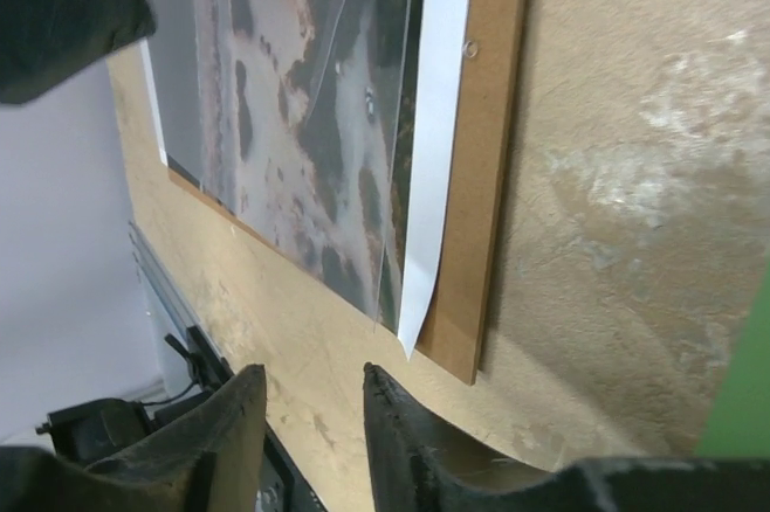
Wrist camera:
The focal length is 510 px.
the green bar at (756, 426) less than 17cm from the end effector fingertips
(Y/N)
Answer:
Y
